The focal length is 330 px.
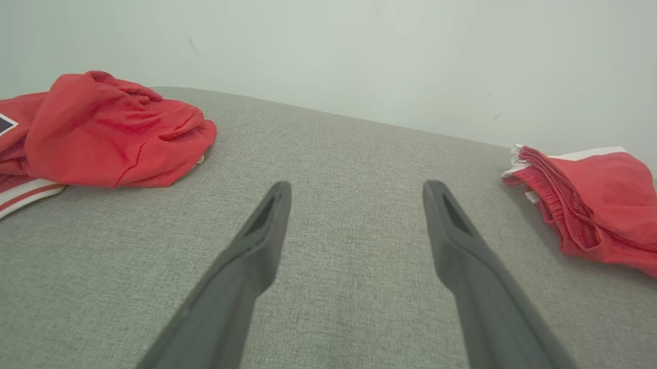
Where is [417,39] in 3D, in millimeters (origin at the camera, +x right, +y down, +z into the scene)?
(156, -252, 557)

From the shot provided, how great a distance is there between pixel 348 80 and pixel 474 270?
0.58m

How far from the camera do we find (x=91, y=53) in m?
0.65

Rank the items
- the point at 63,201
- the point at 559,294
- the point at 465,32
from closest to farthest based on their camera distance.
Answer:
the point at 559,294, the point at 63,201, the point at 465,32

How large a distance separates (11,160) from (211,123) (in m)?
0.16

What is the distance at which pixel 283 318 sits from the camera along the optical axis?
0.20 m

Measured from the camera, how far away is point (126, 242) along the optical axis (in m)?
0.23

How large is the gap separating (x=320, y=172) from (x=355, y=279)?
12.6 centimetres

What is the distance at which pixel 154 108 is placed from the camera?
0.31 meters

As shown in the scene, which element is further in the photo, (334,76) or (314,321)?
(334,76)

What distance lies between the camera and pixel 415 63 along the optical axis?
0.58 m

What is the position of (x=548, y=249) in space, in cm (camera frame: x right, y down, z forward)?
(19.0, 5.7, 26.8)

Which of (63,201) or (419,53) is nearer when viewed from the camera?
(63,201)

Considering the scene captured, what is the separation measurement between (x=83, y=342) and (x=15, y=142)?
6.15 inches

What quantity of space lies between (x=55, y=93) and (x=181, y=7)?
40.6cm

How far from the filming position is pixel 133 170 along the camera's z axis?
0.27 meters

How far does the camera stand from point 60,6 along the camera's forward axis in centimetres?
60.8

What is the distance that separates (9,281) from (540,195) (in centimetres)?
40.1

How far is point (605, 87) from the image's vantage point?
54.9 cm

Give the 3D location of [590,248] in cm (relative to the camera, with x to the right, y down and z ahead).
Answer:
(20.3, 5.0, 23.5)

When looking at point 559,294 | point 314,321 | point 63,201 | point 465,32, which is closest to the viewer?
point 314,321

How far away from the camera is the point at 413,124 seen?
24.93 inches
